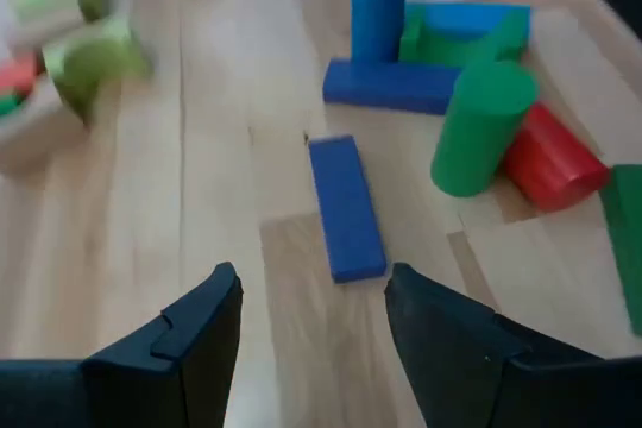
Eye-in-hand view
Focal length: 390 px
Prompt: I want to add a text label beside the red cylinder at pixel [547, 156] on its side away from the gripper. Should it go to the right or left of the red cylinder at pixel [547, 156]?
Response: Right

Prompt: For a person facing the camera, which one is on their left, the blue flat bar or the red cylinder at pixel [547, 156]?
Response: The red cylinder

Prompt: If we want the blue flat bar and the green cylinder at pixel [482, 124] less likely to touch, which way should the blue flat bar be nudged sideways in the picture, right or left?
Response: Left

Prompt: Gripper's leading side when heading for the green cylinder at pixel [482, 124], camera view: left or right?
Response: Right

